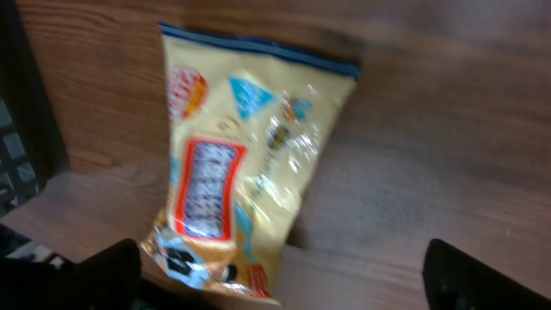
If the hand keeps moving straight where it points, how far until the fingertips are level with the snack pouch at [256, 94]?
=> About 99 mm
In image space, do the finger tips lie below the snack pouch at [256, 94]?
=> Yes
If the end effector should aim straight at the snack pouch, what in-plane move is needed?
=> 11 mm left / 31 mm up
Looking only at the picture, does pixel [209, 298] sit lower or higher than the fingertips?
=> Lower
